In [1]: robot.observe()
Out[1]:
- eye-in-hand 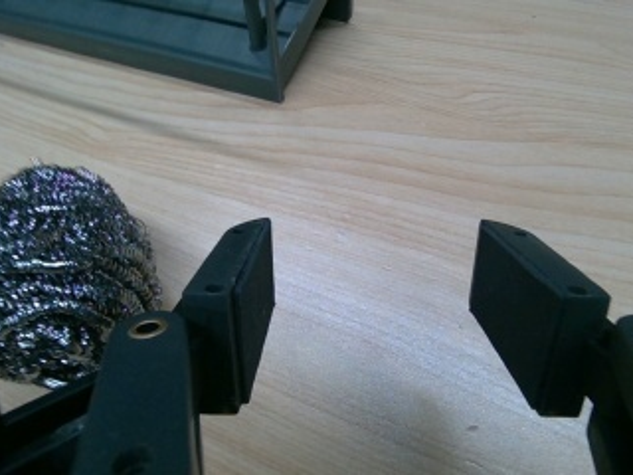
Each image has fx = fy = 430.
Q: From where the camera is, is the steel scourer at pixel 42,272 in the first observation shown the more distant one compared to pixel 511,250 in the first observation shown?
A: yes
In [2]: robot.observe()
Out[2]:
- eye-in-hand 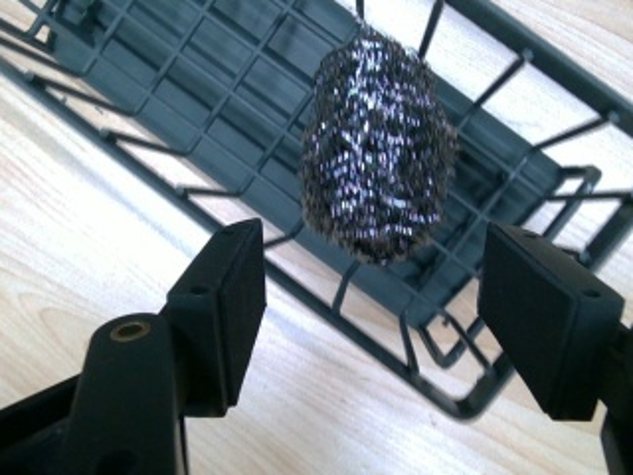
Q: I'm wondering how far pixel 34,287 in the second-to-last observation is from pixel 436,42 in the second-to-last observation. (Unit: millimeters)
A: 234 mm
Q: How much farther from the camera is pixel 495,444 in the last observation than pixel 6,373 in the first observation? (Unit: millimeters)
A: 101 mm
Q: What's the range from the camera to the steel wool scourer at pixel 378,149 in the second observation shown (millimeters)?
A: 126 mm
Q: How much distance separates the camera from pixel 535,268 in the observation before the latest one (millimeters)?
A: 77 mm
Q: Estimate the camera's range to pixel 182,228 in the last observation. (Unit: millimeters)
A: 225 mm
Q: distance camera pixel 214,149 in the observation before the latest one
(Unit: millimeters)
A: 200 mm
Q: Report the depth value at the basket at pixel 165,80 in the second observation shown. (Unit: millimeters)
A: 200 mm
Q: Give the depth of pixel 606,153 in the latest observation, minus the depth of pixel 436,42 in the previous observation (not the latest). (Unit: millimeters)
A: -48 mm
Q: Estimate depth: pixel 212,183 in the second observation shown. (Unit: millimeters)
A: 221 mm
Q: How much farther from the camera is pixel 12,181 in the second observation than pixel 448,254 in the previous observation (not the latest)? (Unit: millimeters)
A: 81 mm
